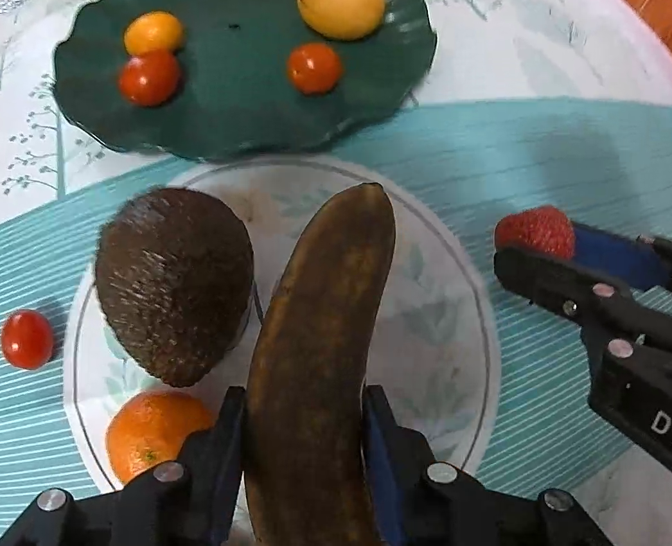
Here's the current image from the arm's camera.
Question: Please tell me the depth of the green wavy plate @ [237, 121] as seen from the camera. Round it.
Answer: 19 cm

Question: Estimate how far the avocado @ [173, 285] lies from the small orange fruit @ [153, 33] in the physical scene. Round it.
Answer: 17 cm

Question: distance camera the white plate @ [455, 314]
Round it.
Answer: 18 cm

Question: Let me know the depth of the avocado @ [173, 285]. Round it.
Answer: 12 cm

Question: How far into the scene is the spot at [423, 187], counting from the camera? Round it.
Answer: 20 cm

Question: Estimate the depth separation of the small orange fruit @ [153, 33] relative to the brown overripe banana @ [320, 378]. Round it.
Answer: 8 cm

